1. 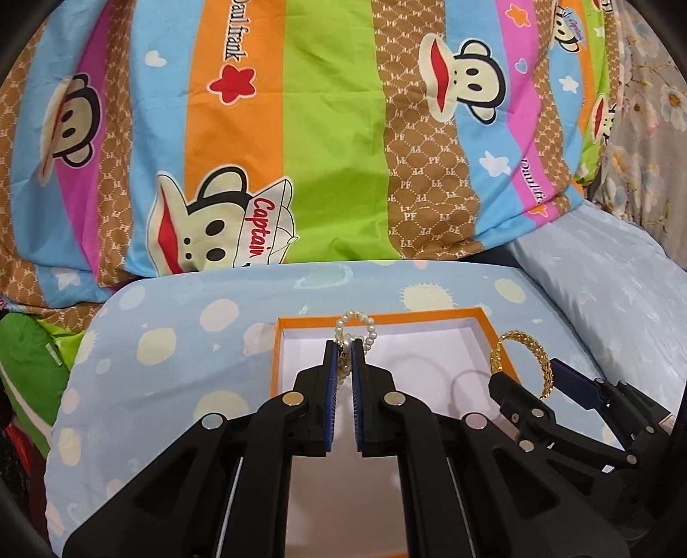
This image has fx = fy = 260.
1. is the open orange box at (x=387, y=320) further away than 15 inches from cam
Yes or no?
No.
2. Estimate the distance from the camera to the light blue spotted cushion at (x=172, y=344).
9.1 inches.
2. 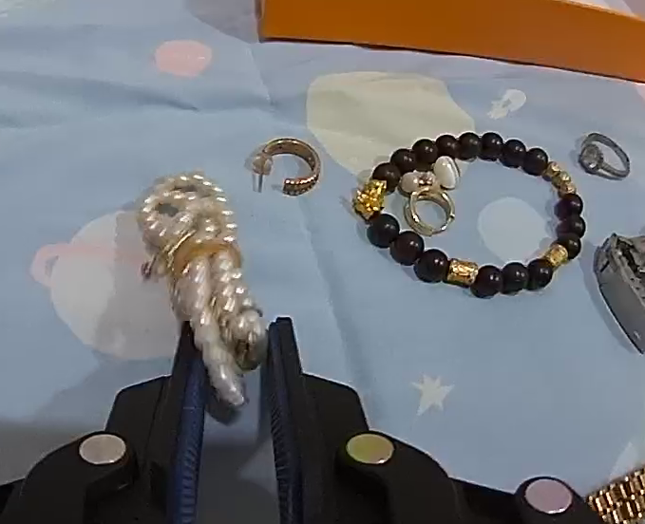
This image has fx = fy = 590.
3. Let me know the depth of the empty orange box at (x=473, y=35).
7.7 inches.
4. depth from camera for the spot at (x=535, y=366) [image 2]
5.7 inches.
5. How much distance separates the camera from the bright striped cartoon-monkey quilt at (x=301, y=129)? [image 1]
12.4 inches.
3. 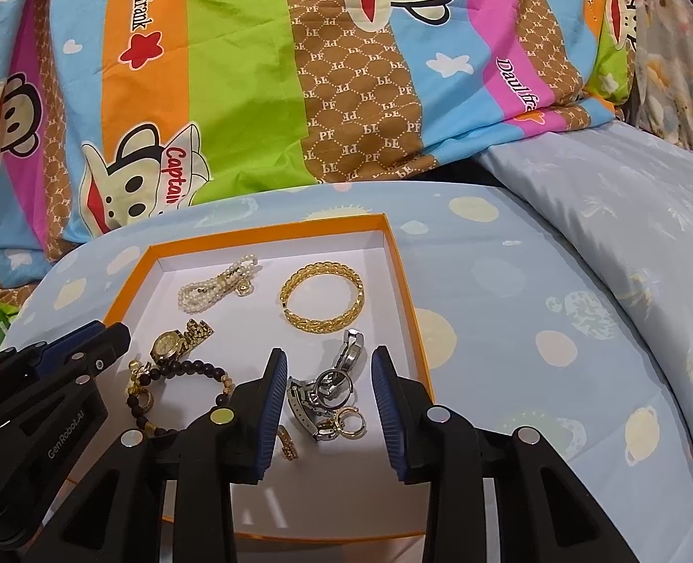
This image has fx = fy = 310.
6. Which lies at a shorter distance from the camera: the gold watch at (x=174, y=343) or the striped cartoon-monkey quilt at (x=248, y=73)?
The gold watch.
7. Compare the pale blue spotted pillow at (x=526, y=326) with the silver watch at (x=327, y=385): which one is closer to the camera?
The silver watch.
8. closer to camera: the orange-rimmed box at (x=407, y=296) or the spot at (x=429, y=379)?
The spot at (x=429, y=379).
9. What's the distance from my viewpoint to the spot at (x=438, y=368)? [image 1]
9.0 inches.
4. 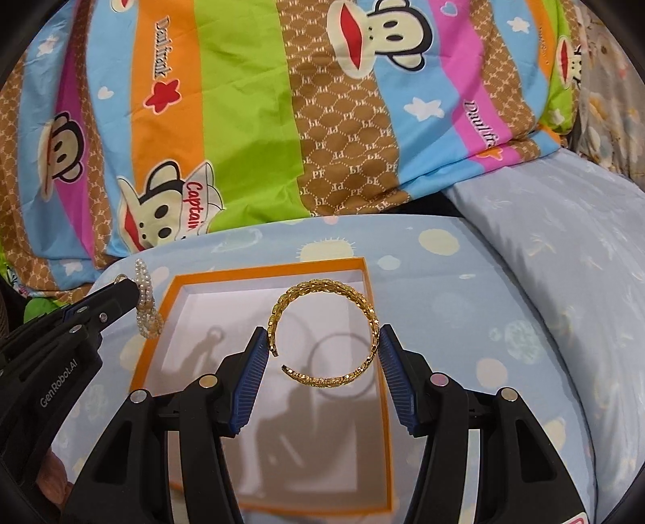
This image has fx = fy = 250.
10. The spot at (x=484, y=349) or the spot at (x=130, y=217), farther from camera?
The spot at (x=130, y=217).
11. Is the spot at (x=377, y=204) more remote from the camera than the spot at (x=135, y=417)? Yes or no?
Yes.
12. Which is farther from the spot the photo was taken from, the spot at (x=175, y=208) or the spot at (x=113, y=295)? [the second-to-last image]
The spot at (x=175, y=208).
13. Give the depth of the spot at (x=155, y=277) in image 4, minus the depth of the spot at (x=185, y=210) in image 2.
6.3 inches.
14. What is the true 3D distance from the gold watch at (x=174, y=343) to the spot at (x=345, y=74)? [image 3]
14.4 inches.
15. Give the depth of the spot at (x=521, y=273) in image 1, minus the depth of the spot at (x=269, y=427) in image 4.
7.8 inches.
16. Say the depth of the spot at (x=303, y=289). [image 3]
8.6 inches.
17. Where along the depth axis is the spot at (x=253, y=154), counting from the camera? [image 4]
13.0 inches.
